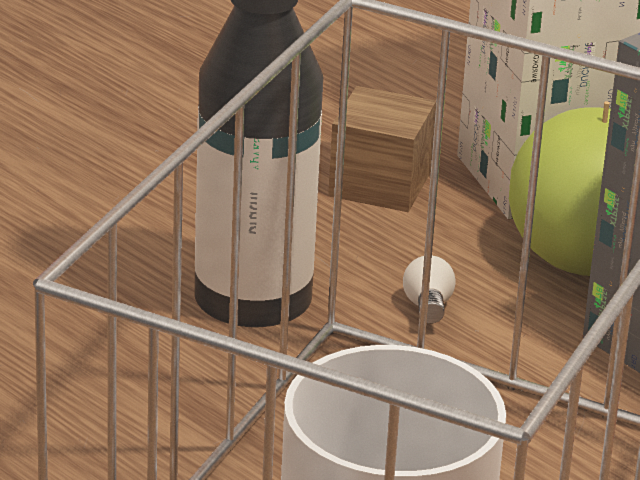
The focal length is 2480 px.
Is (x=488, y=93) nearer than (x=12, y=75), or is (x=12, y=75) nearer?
(x=488, y=93)

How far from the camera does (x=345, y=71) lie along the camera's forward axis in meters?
1.074

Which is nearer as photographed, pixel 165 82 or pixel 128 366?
pixel 128 366

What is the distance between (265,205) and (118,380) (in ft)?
0.336

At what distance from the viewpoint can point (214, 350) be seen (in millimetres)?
1133

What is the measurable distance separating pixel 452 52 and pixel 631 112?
32.0 centimetres

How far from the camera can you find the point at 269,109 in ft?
3.571

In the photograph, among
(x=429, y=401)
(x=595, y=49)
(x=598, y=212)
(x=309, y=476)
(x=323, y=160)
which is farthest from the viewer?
(x=323, y=160)

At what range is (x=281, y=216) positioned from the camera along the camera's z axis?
3.676 feet

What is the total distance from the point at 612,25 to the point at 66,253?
41.3cm

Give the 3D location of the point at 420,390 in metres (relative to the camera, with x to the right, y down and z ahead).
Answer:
(0.041, 0.061, 1.013)

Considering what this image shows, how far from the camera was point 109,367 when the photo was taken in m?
0.934

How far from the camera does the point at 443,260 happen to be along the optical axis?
1.163 m

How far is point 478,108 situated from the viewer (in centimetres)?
125.4

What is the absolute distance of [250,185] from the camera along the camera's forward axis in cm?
110.9

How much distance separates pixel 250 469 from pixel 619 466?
6.29 inches

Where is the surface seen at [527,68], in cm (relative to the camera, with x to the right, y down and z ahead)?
(10.0, -8.3, 119.5)

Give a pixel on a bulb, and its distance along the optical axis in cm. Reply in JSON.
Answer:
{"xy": [436, 287], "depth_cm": 115.2}
